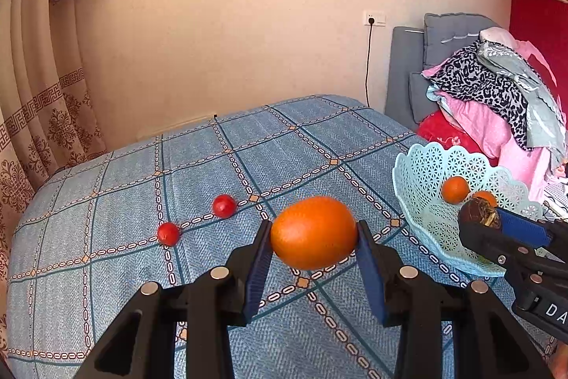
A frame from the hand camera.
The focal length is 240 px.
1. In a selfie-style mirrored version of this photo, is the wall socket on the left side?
Yes.
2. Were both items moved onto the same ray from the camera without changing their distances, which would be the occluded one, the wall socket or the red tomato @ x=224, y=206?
The wall socket.
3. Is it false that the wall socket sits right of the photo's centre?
No.
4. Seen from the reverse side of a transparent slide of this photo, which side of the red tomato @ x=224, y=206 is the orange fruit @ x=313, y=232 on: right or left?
Left.
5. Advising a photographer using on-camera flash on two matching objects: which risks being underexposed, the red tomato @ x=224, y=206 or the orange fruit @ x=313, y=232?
The red tomato.
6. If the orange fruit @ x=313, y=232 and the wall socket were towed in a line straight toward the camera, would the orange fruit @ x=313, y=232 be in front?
Yes.
